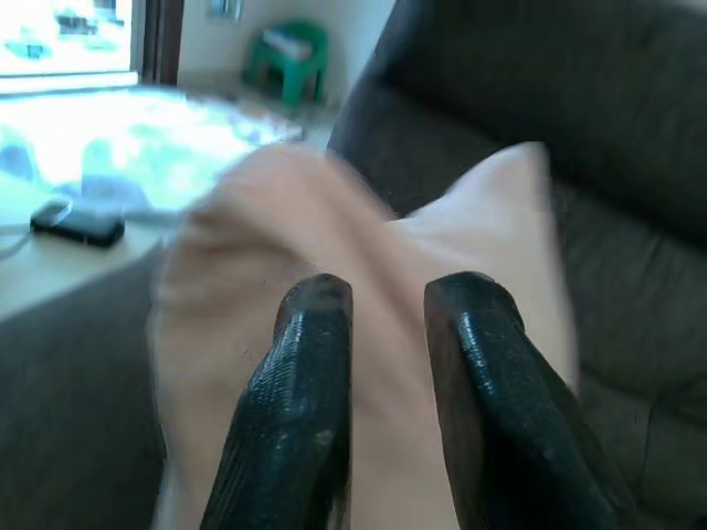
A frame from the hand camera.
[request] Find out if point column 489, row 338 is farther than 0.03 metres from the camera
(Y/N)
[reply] Y
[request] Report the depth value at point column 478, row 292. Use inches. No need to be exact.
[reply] 3 inches
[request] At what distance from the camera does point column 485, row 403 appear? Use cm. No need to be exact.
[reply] 6 centimetres
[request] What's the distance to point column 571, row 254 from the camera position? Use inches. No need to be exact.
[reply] 21 inches
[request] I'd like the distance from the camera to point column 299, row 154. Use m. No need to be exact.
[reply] 0.16 metres
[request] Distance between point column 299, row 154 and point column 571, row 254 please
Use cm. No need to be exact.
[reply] 47 centimetres
